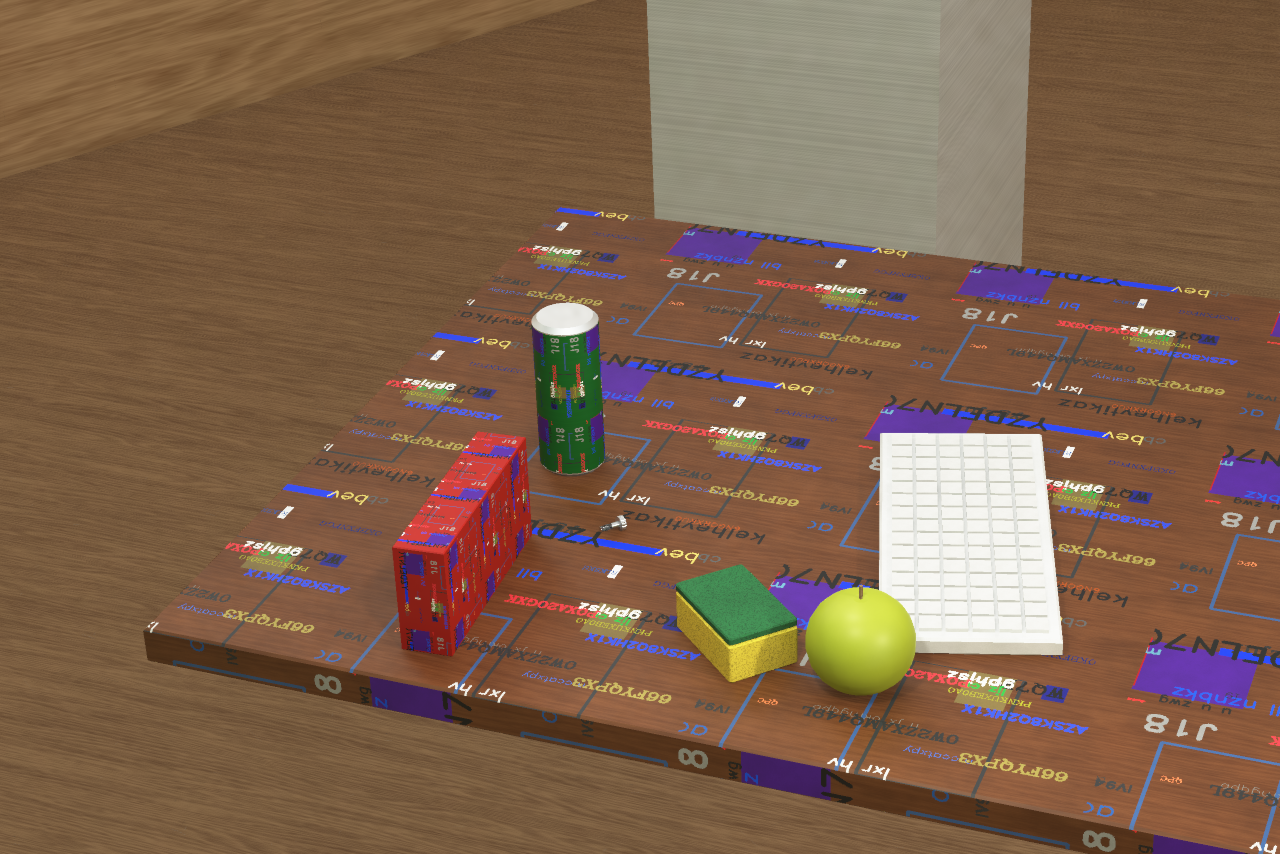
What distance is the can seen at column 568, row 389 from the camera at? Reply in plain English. That's 2.1 m.
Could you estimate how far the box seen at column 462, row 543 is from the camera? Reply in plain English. Estimated at 1.9 m.
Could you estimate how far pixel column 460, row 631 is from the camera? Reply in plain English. I'd estimate 1.9 m.
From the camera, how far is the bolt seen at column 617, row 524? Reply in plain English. Somewhere near 2.0 m.
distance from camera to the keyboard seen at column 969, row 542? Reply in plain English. About 2.0 m.
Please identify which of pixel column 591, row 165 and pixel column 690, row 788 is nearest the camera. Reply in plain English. Pixel column 690, row 788, I think.
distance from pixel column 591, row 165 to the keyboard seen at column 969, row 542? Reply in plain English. approx 3.1 m
